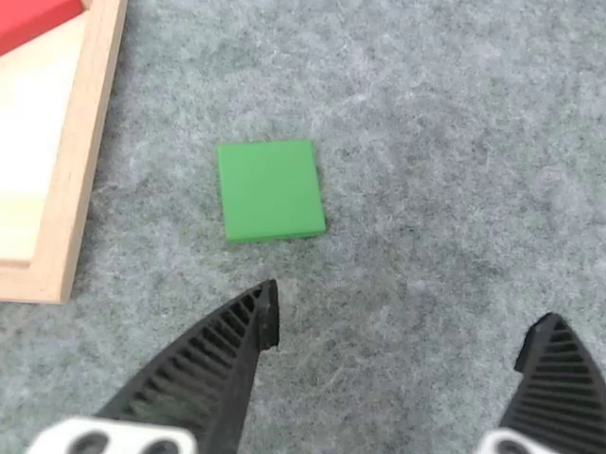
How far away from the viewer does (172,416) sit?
0.080 m

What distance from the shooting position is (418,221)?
0.562 feet

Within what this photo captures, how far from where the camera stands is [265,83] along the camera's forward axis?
0.573ft

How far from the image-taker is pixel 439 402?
0.513ft

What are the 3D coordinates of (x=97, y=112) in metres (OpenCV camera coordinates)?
(-0.070, -0.039, 0.152)

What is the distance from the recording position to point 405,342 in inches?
6.24

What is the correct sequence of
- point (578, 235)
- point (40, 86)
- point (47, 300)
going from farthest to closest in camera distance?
point (578, 235)
point (40, 86)
point (47, 300)

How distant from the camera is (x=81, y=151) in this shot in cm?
14.8

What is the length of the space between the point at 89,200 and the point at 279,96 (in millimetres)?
82

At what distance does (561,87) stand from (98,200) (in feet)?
0.674

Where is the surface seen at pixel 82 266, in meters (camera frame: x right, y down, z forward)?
(-0.073, 0.015, 0.146)

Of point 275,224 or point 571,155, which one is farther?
point 571,155

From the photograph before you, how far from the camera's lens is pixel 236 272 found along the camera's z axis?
154 mm

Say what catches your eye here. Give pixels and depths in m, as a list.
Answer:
- green square [272, 189]: 0.156 m

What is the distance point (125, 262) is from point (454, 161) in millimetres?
135

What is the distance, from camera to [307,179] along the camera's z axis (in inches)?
6.26

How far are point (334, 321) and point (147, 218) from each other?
0.077 m

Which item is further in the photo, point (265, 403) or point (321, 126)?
point (321, 126)
